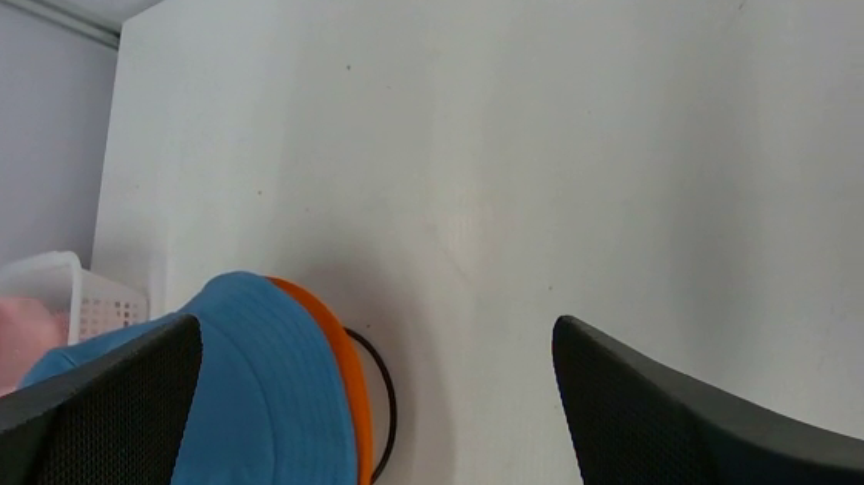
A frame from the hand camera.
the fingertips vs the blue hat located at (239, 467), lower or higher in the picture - Higher.
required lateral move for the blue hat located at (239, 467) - Left.
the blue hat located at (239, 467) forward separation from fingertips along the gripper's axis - 37 millimeters.
